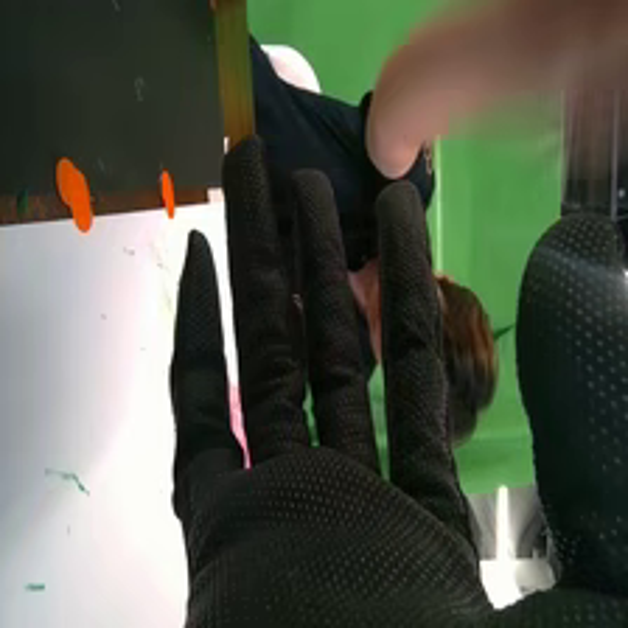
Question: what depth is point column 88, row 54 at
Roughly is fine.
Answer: Roughly 17cm.

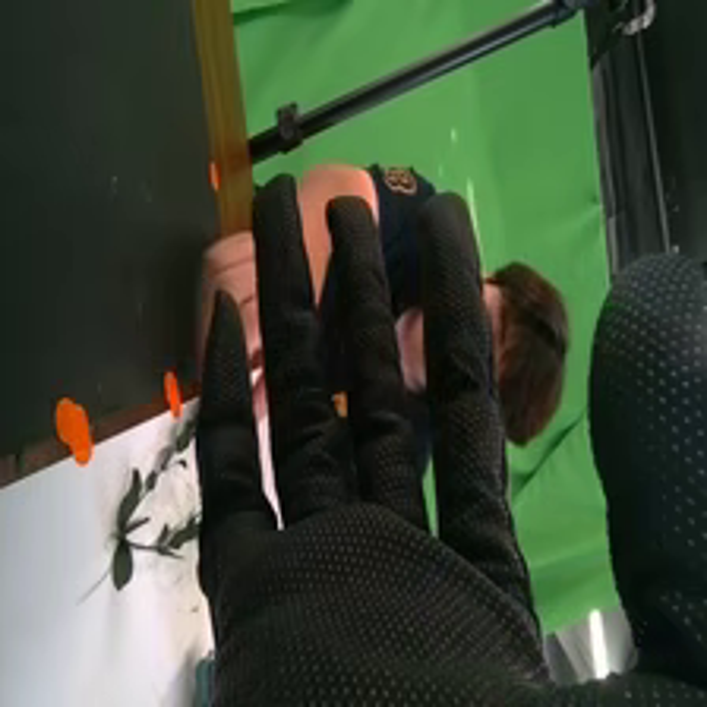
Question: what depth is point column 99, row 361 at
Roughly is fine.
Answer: Roughly 20cm.

